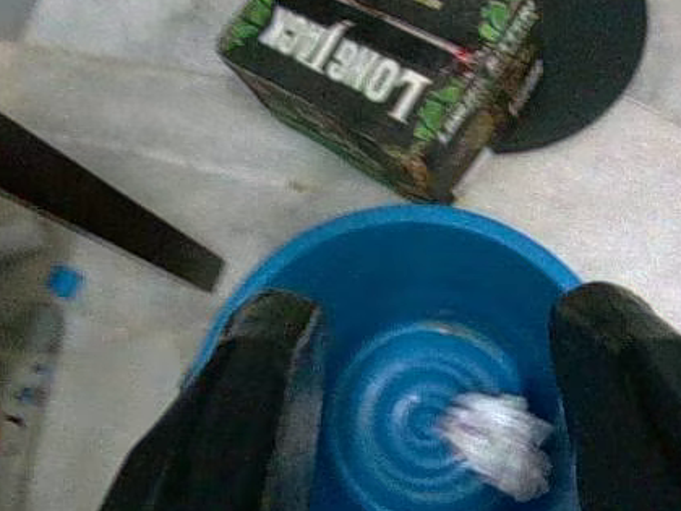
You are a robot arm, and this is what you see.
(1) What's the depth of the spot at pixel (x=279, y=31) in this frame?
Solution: about 568 millimeters
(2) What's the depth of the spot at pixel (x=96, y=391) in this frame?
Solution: about 691 millimeters
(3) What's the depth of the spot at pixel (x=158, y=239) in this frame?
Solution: about 557 millimeters
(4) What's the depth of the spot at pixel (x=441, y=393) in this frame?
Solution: about 597 millimeters
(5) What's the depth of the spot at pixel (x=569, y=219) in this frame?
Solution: about 619 millimeters
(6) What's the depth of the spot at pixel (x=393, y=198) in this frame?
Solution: about 659 millimeters
